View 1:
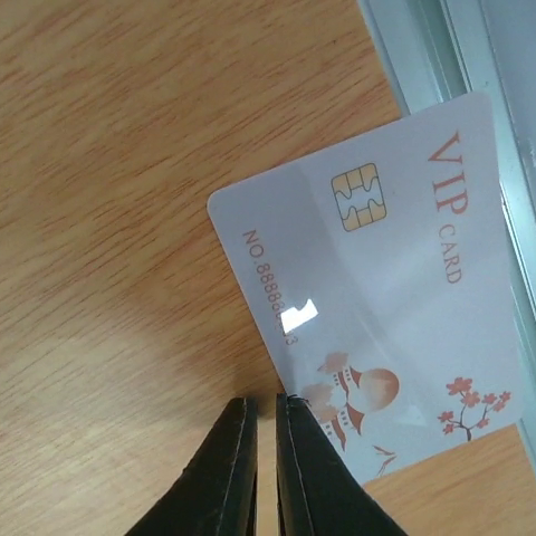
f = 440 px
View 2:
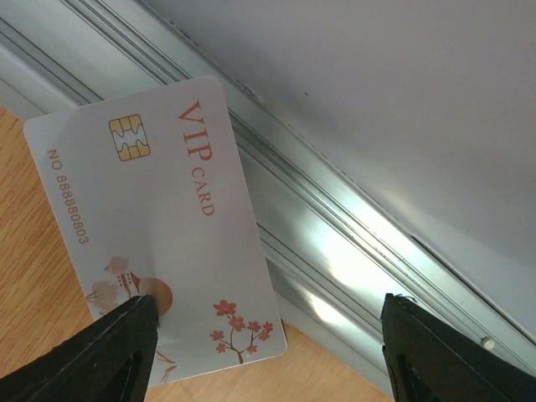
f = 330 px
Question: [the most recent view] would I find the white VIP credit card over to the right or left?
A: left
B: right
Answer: A

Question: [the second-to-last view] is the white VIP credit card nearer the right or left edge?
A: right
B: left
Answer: A

